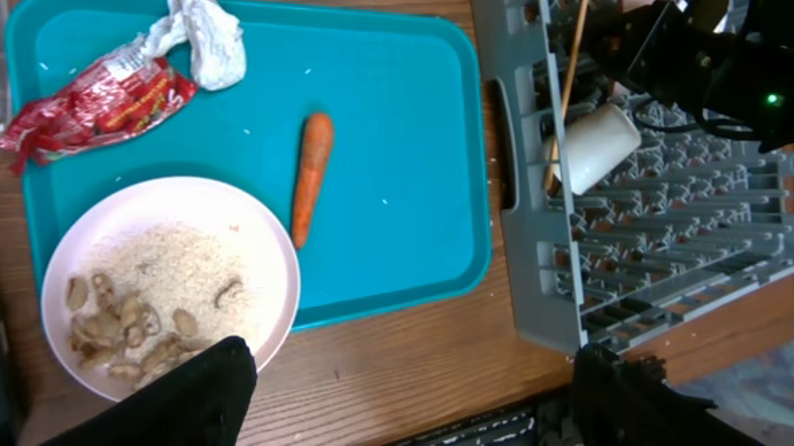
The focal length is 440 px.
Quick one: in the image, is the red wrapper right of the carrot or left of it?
left
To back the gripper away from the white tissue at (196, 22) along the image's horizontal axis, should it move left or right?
right
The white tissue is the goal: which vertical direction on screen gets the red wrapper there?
up
